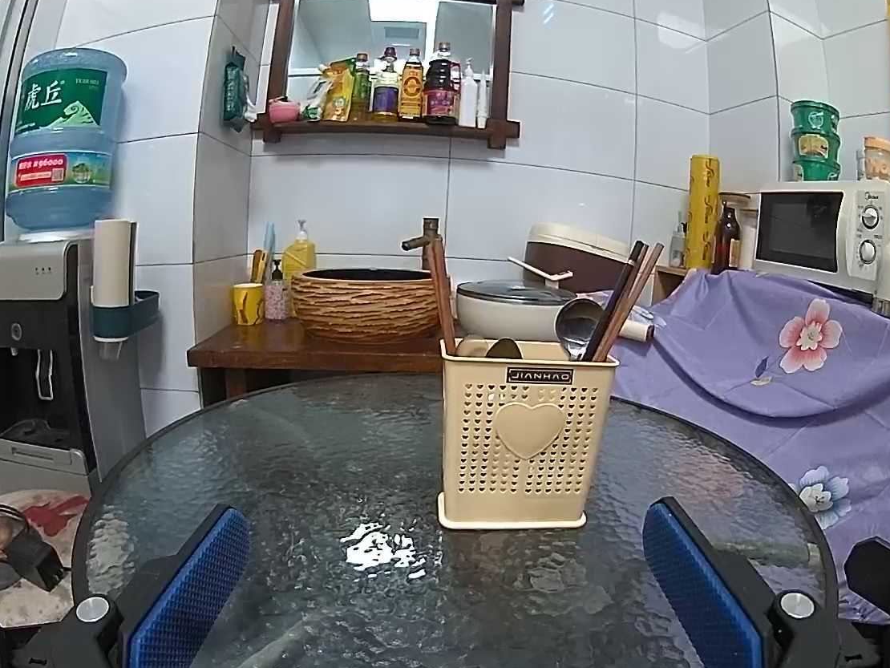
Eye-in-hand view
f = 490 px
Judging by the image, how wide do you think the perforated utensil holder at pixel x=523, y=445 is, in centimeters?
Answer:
13.3
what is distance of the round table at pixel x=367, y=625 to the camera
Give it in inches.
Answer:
11.7
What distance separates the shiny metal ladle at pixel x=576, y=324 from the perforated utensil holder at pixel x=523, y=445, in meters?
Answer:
0.120
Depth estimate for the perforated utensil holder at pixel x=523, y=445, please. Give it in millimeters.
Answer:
395
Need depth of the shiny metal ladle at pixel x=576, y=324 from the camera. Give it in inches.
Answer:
16.9
